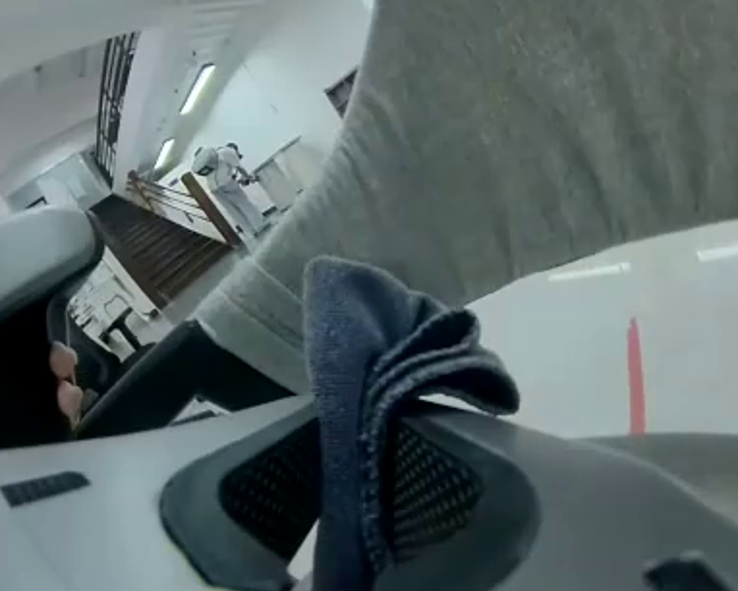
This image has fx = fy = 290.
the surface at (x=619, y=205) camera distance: 13.6 cm
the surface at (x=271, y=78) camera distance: 311.2 cm
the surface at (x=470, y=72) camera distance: 13.2 cm
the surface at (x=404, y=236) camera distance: 18.1 cm
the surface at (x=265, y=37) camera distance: 270.4 cm
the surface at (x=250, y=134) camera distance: 396.8 cm
